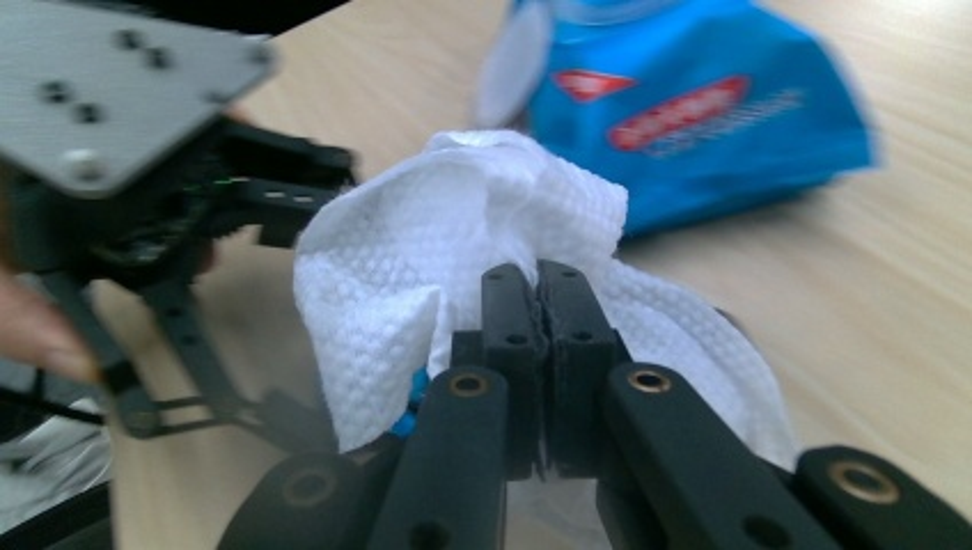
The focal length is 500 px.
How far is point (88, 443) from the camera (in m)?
0.965
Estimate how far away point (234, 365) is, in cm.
22.0
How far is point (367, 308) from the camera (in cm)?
10.1
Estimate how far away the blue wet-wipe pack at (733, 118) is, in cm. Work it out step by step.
Real size ~ 12.2 cm
Opposite edges: (528, 118), (860, 118)
Size in pixels = 860 - 528 = 332 px
Depth = focal length * real size / size in pixels = 500 * 12.2 / 332 = 18.4 cm
